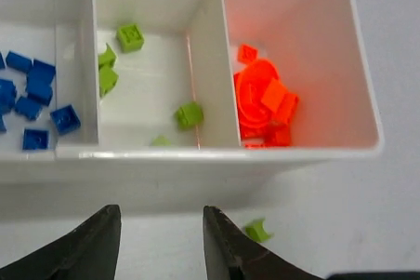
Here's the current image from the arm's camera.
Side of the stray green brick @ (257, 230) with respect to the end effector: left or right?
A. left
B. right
B

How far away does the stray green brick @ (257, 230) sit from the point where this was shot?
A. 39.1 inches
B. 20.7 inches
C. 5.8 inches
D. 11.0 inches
D

